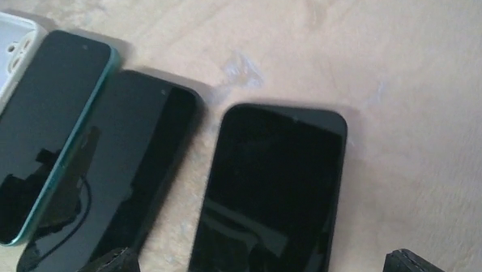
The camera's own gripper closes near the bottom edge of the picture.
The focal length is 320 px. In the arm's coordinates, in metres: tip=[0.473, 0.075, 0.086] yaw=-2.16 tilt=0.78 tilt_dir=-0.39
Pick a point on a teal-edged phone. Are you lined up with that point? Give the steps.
Teal-edged phone: pixel (44, 115)
Going straight down, the gripper lands at: (286, 263)
Gap right in the picture ≈ -0.165 m
Gap up in the picture ≈ 0.093 m
Picture right, in the arm's axes = (cos(yaw), sin(yaw)) = (cos(-2.16), sin(-2.16)) = (-0.556, -0.831)
Picture up, in the arm's axes = (-sin(yaw), cos(yaw)) = (0.831, -0.556)
Move = gap right × picture right + gap up × picture up = -0.165 × (-0.556, -0.831) + 0.093 × (0.831, -0.556) = (0.169, 0.085) m
Goal = tip + move = (0.473, 0.075) + (0.169, 0.085) = (0.642, 0.160) m
Distance to move = √(0.169² + 0.085²) = 0.189 m
Lined up (within 0.02 m)? 0.189 ≥ 0.02, so no
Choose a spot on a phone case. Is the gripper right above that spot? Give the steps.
Phone case: pixel (22, 34)
Going straight down, the gripper lands at: (286, 263)
Gap right in the picture ≈ -0.208 m
Gap up in the picture ≈ 0.170 m
Picture right, in the arm's axes = (cos(yaw), sin(yaw)) = (cos(-2.16), sin(-2.16)) = (-0.556, -0.831)
Picture up, in the arm's axes = (-sin(yaw), cos(yaw)) = (0.831, -0.556)
Move = gap right × picture right + gap up × picture up = -0.208 × (-0.556, -0.831) + 0.170 × (0.831, -0.556) = (0.257, 0.078) m
Goal = tip + move = (0.473, 0.075) + (0.257, 0.078) = (0.730, 0.153) m
Distance to move = √(0.257² + 0.078²) = 0.269 m
Lined up (within 0.02 m)? 0.269 ≥ 0.02, so no
